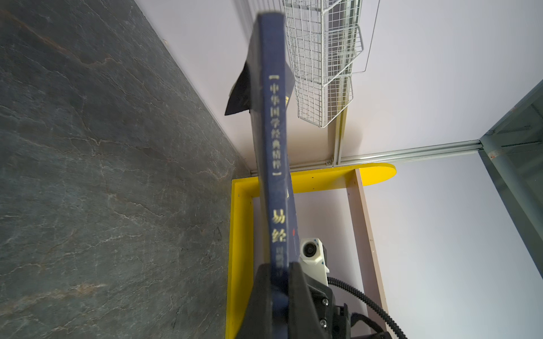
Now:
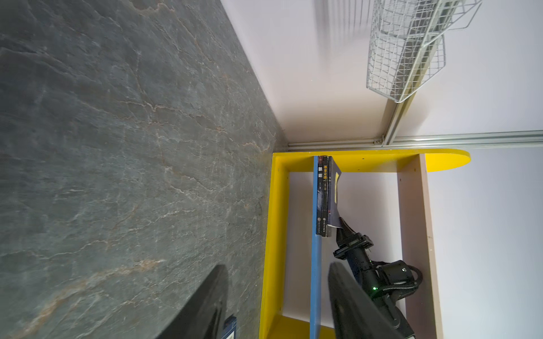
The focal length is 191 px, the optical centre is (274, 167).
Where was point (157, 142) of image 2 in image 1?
[100, 172]
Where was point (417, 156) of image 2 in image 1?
[354, 171]
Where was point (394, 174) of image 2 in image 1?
[344, 189]
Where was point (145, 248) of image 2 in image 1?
[83, 272]
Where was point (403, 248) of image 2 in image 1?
[358, 256]
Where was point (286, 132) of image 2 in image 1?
[247, 161]
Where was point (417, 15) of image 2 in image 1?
[330, 63]
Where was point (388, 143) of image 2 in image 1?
[337, 163]
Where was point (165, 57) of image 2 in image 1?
[112, 100]
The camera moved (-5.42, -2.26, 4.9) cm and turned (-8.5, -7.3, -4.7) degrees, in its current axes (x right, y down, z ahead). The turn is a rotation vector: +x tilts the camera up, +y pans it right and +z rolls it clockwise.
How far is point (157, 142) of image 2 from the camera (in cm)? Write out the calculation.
Match in image 1: (100, 172)
Lens distortion: small
Without the rotation = (100, 172) rotated by (8.5, 7.3, 4.7) degrees = (140, 132)
Parallax in x = 140 − 157 = -17 px
Pixels from centre = 140 − 274 = -134 px
Depth = (focal length × move right − pixels from centre × move ahead) / parallax = (191 × (-5.42) − (-134) × 4.9) / (-17) = (-1035.22 − (-656.6)) / (-17) = -378.62 / (-17) = 22.3 cm
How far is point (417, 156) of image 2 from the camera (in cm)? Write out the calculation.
Match in image 1: (354, 171)
Lens distortion: small
Without the rotation = (354, 171) rotated by (8.5, 7.3, 4.7) degrees = (385, 150)
Parallax in x = 385 − 417 = -32 px
Pixels from centre = 385 − 274 = 111 px
Depth = (focal length × move right − pixels from centre × move ahead) / parallax = (191 × (-5.42) − 111 × 4.9) / (-32) = (-1035.22 − 543.9) / (-32) = -1579.12 / (-32) = 49.3 cm
